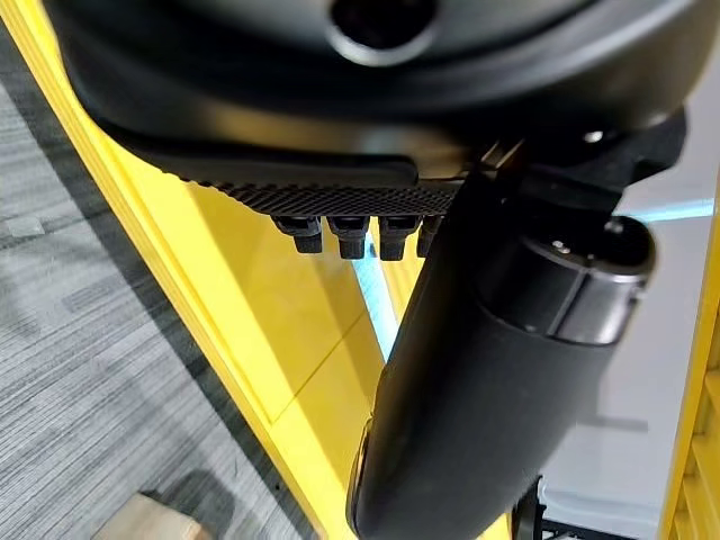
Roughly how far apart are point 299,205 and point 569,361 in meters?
0.073

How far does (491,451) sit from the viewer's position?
0.249 ft

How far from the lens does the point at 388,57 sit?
0.044 metres

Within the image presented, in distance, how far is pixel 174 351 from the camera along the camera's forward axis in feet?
2.351

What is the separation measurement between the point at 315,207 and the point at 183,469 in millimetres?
846

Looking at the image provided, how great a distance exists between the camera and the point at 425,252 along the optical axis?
0.462ft

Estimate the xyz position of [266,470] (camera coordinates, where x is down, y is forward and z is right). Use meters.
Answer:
(0.505, 0.923, -0.298)

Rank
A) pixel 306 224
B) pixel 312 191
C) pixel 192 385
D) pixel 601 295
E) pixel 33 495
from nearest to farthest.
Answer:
1. pixel 601 295
2. pixel 312 191
3. pixel 306 224
4. pixel 33 495
5. pixel 192 385

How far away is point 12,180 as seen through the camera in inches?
20.16

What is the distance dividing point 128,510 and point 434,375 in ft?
2.390

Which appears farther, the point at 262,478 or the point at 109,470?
the point at 262,478

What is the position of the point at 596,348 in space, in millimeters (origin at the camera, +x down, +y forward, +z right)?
(12, 62, 40)

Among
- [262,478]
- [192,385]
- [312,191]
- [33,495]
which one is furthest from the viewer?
[262,478]

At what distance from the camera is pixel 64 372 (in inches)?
21.95

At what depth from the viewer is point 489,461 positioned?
3.06 inches

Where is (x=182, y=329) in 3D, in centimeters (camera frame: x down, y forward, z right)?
(9.8, 73.4, -41.6)

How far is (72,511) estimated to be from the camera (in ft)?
1.810

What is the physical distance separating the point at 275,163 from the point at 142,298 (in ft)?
2.448

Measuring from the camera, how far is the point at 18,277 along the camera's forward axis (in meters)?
0.514

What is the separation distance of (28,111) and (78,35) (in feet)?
2.450

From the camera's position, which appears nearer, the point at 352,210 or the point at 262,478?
the point at 352,210

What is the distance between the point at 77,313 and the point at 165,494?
0.397 metres

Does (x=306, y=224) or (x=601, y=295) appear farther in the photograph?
(x=306, y=224)
